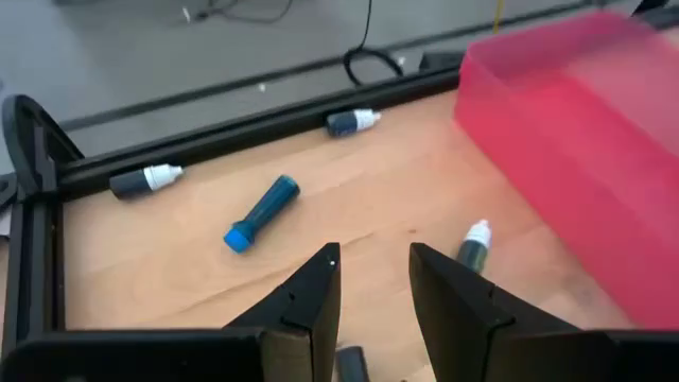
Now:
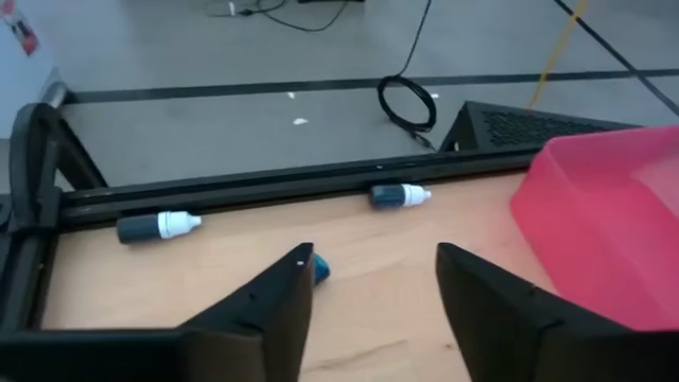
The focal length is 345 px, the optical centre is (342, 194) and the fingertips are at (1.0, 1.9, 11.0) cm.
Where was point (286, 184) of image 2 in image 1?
[251, 127]
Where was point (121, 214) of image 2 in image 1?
[112, 175]
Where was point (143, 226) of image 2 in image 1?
[133, 181]
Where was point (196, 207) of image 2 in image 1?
[176, 159]
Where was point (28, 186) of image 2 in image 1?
[26, 160]
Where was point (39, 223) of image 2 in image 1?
[43, 189]
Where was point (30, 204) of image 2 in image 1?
[31, 175]
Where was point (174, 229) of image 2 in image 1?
[160, 180]
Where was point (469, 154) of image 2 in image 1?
[411, 77]
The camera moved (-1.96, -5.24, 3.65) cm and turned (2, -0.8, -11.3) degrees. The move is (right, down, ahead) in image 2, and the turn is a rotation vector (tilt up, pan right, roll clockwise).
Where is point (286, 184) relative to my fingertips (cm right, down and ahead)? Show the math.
Same point in image 1: (251, 127)
Lens distortion: small
With the camera's turn undone = (251, 127) rotated by (-2, 0.8, 11.3) degrees = (270, 124)
Shift in y = 124 - 184 = -60 px
Pixels from centre = 124 - 194 = -70 px
Depth = (focal length * move down - pixels from centre * move ahead) / shift = (345 * (-5.24) - (-70) * 3.65) / (-60) = (-1807.8 - (-255.5)) / (-60) = -1552.3 / (-60) = 25.9 cm
Right of the camera = (x - centre x) * depth / focal length = (286 - 342) * 25.9 / 345 = -4.2 cm
Down from the camera = (y - centre y) * depth / focal length = (184 - 194) * 25.9 / 345 = -0.8 cm
Offset = (right, down, depth) - fingertips = (-4.2, -0.8, 25.9) - (1.0, 1.9, 11.0) = (-5.2, -2.7, 14.9) cm
Between the fingers? no
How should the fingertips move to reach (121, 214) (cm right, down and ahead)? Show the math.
Same point in image 1: (112, 175)
Lens distortion: small
With the camera's turn undone = (112, 175) rotated by (-2, 0.8, 11.3) degrees = (127, 143)
Shift in y = 143 - 214 = -71 px
Pixels from centre = 143 - 194 = -51 px
Depth = (focal length * move down - pixels from centre * move ahead) / shift = (345 * (-5.24) - (-51) * 3.65) / (-71) = (-1807.8 - (-186.15)) / (-71) = -1621.65 / (-71) = 22.8 cm
Right of the camera ≈ -14.8 cm
Down from the camera ≈ 1.4 cm
Offset = (right, down, depth) - fingertips = (-14.8, 1.4, 22.8) - (1.0, 1.9, 11.0) = (-15.8, -0.5, 11.8) cm
Between the fingers? no
